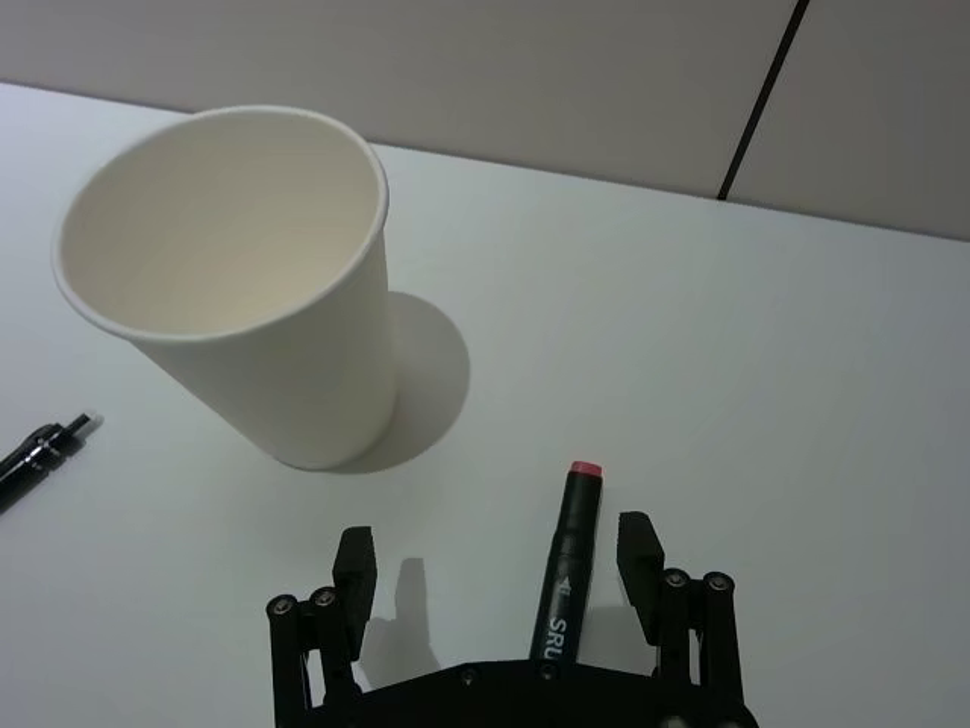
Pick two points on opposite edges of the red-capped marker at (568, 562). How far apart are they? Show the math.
Actual size ≈ 1.5 cm
Edge pixels: (549, 559), (591, 567)
Size in pixels = √((591 - 549)² + (567 - 559)²) = 43 px
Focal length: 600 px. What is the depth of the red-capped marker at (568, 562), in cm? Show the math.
Distance from the camera = focal length · actual size / size in pixels = 600 · 1.5 / 43 = 20.9 cm
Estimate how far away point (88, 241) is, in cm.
16.8
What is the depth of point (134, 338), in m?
0.142
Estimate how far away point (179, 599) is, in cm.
22.0
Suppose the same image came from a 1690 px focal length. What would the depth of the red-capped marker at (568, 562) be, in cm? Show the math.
Distance from the camera = focal length · actual size / size in pixels = 1690 · 1.5 / 43 = 59.0 cm
